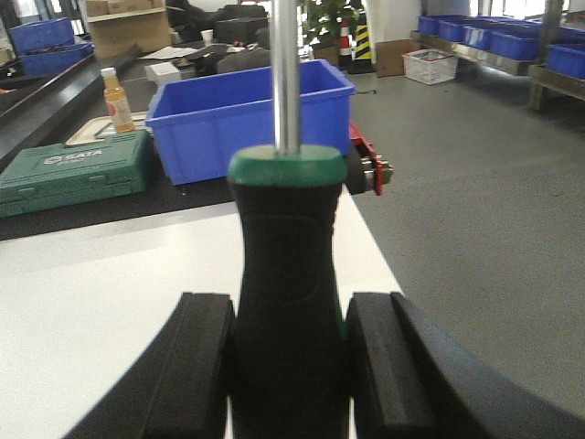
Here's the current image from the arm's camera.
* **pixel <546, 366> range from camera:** 139 centimetres.
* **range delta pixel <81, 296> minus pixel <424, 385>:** 73 centimetres.
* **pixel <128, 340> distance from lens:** 70 centimetres.
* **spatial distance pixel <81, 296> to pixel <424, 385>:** 84 centimetres.
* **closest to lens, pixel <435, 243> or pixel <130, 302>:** Pixel <130, 302>.
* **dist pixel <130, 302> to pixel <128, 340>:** 10 centimetres.
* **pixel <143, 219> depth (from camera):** 103 centimetres.
